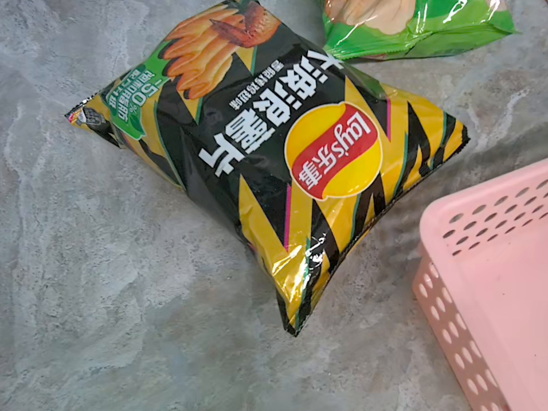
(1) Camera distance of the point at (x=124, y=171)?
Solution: roughly 0.317m
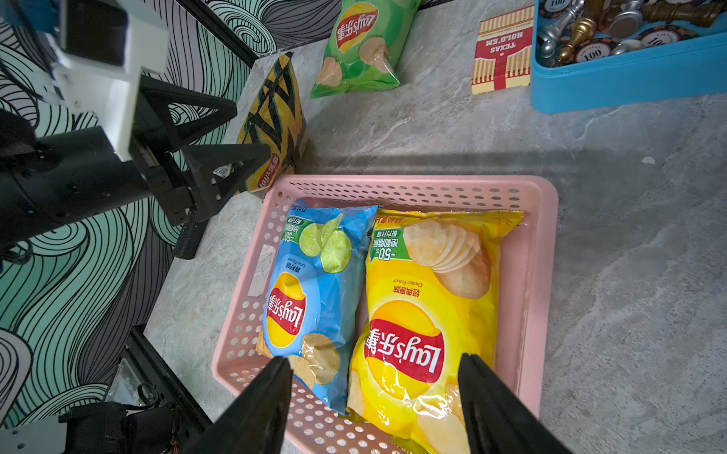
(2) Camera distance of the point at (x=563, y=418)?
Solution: roughly 0.212m
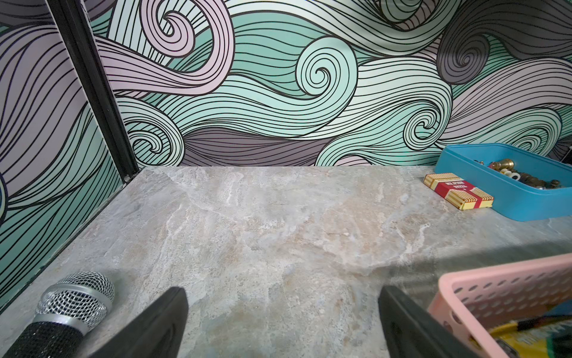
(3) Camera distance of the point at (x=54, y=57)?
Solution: roughly 0.313m
